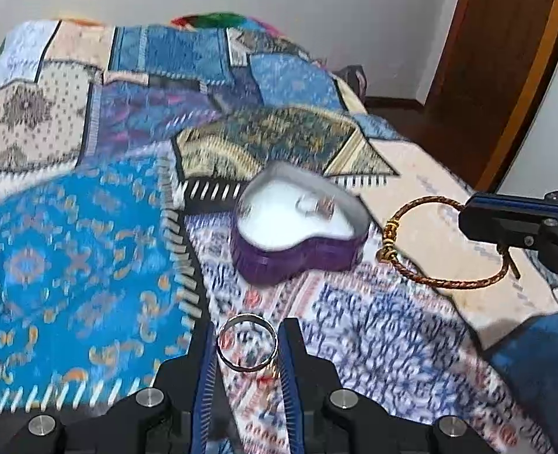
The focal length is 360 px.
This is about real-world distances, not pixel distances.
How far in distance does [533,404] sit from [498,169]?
1.257 m

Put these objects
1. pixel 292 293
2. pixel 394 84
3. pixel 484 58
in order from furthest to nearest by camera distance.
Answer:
pixel 394 84 > pixel 484 58 > pixel 292 293

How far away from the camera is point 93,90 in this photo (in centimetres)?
53.1

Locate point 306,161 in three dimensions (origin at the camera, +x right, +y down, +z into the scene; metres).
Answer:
(0.029, -0.068, 0.372)

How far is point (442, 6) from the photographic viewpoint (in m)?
1.784

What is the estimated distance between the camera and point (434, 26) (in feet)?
6.162

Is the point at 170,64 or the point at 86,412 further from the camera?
the point at 170,64

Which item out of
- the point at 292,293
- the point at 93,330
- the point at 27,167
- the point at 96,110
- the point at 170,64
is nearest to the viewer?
the point at 93,330

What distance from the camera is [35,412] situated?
0.141m

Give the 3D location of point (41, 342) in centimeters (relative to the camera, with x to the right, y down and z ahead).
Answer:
(-14.0, 6.8, 17.1)

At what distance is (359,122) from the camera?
1.503ft

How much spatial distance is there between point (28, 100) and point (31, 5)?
98.5cm

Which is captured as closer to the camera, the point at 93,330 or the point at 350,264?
the point at 93,330

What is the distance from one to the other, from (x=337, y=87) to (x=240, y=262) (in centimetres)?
66.8

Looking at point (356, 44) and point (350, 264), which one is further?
point (356, 44)

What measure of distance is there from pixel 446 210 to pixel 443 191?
0.039m

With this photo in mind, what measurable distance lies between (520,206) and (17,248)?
33.3 cm

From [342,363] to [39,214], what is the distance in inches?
10.47

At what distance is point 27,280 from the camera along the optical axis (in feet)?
0.716

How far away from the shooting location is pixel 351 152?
408 mm

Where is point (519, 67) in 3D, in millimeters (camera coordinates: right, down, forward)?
(1286, -841, 1442)

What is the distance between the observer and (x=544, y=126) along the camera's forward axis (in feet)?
3.234

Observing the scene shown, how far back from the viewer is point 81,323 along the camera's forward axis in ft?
0.606
